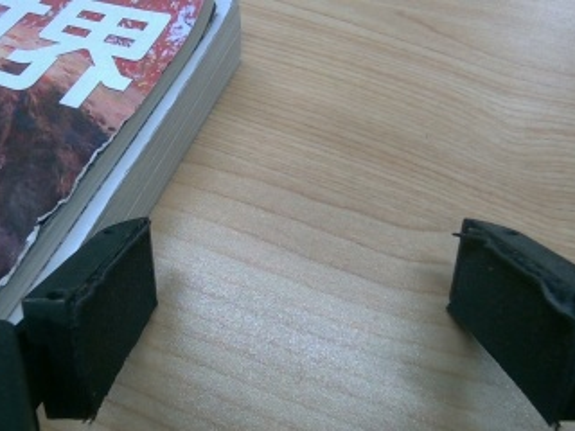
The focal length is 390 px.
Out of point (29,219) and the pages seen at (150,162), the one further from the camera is the pages seen at (150,162).
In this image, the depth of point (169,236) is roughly 0.109 m.
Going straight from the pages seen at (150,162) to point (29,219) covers 0.033 m.
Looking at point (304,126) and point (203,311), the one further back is point (304,126).
